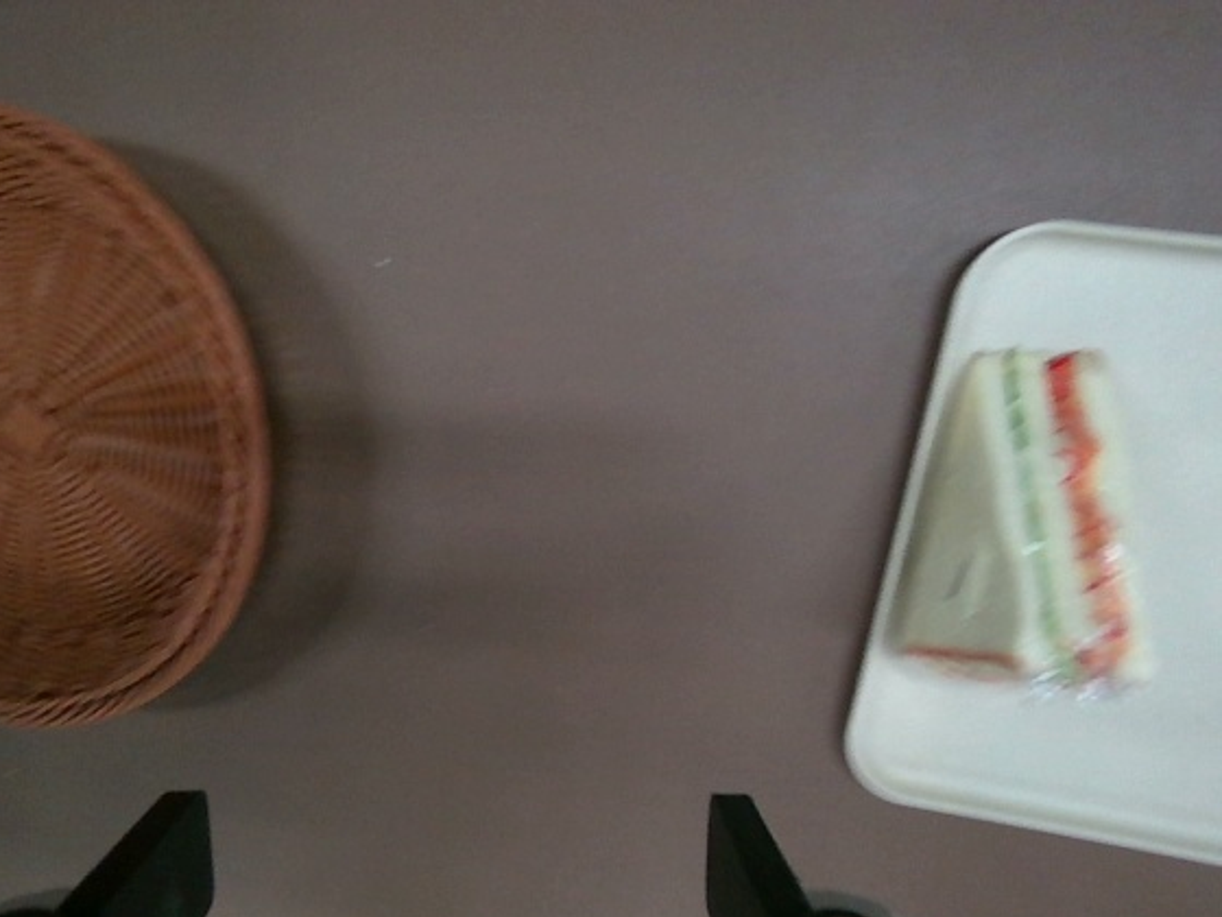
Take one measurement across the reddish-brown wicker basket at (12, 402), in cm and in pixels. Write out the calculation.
Actual size: about 27.9 cm
Edge pixels: (49, 121), (49, 723)
Size in pixels = 723 - 121 = 602 px
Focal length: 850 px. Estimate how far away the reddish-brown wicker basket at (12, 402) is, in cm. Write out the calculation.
Depth = focal length * actual size / size in pixels = 850 * 27.9 / 602 = 39.4 cm
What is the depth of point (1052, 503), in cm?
31.6
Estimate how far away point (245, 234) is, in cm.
39.9
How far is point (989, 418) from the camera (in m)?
0.34
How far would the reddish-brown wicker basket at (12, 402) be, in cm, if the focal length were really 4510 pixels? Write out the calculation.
Depth = focal length * actual size / size in pixels = 4510 * 27.9 / 602 = 209.0 cm
